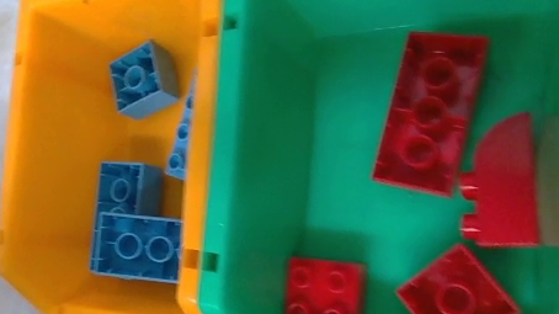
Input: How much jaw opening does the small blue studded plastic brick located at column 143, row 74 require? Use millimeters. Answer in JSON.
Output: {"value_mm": 38}
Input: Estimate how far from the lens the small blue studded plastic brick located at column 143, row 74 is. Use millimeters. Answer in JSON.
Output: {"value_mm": 269}
